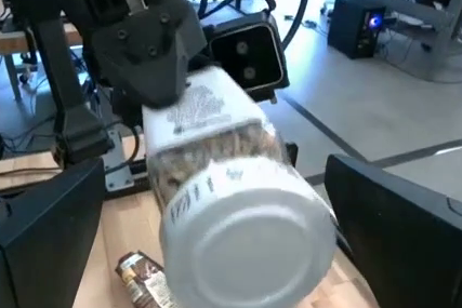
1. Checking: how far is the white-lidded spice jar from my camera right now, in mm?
82 mm
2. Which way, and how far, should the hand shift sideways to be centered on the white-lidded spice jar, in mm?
right: 3 mm
